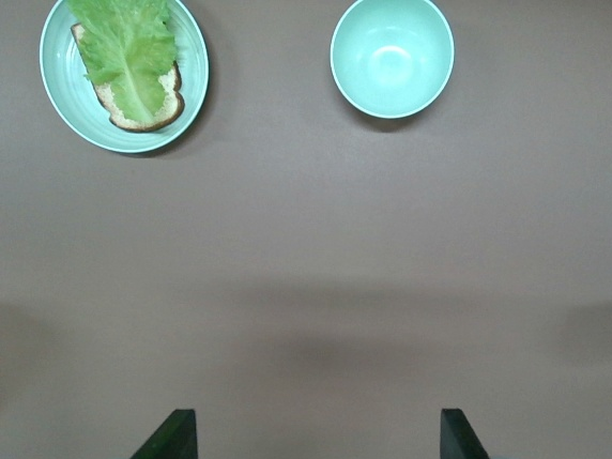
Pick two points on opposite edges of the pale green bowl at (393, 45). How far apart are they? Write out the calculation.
Physical span ≈ 13.5 cm
Edges: (331, 59), (454, 59)
Span in pixels = 454 − 331 = 123 px
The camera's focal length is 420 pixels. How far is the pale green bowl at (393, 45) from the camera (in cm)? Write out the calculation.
Depth = focal length × physical span / span in pixels = 420 × 13.5 / 123 = 46.1 cm
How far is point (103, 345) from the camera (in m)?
0.570
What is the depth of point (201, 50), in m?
0.487
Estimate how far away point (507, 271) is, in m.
0.540
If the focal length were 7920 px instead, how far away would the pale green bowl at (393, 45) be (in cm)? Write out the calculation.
Depth = focal length × physical span / span in pixels = 7920 × 13.5 / 123 = 869.3 cm
